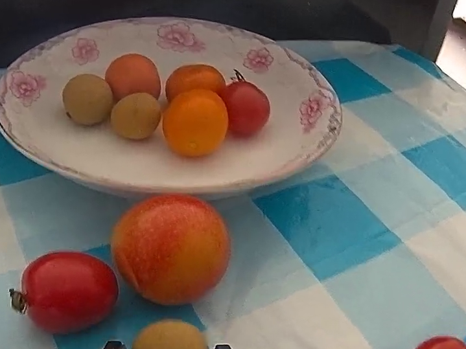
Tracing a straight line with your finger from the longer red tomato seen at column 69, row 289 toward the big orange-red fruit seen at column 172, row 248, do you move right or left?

Right

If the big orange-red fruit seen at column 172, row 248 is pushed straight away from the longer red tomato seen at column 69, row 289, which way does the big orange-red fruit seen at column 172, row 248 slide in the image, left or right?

Right

